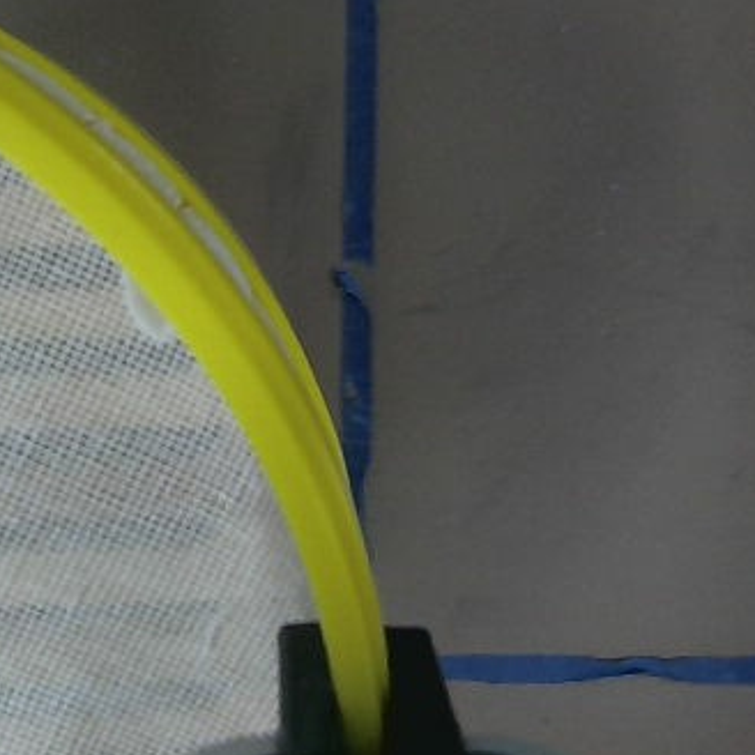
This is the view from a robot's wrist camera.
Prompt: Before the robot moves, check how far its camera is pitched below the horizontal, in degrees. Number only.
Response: 80

